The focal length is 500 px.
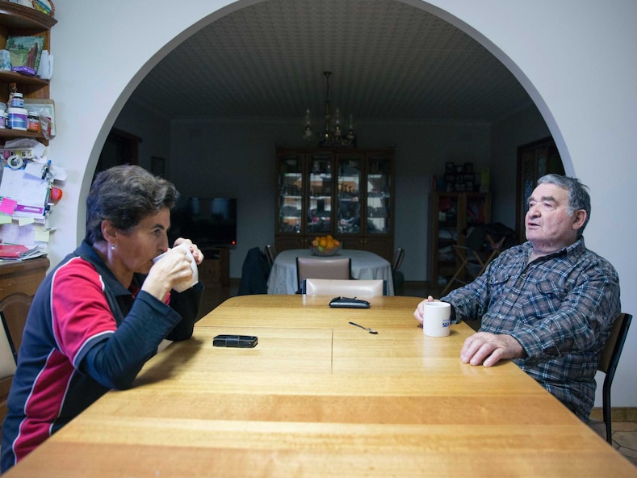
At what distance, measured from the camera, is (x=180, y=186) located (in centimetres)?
827

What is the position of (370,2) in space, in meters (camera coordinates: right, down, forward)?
(0.38, -1.74, 3.63)

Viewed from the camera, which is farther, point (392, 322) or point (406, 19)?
point (406, 19)

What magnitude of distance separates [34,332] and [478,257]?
6.03 meters

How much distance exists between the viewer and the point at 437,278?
794 cm

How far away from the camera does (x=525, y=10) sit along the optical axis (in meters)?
2.63

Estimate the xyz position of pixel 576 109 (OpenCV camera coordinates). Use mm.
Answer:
(1366, -688, 2642)

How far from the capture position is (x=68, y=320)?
1.05 m

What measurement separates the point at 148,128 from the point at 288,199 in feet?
7.64

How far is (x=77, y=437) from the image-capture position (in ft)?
2.75

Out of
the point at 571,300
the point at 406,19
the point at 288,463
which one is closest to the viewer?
the point at 288,463

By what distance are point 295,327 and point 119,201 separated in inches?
27.4

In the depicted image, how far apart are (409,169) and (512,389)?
24.0ft

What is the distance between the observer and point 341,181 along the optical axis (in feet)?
25.8

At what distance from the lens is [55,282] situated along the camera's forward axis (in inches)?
44.0

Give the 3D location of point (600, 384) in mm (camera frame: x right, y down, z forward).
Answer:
(1561, 807, 2784)

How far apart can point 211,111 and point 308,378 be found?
7131 millimetres

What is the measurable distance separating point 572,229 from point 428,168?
6.53 m

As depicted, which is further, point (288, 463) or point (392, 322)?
point (392, 322)

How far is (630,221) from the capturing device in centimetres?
270

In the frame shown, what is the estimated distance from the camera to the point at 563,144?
2.67 m

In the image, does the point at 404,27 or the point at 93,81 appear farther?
the point at 404,27

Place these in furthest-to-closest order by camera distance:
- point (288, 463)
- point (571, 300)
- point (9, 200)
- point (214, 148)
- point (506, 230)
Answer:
point (214, 148) > point (506, 230) > point (9, 200) > point (571, 300) > point (288, 463)
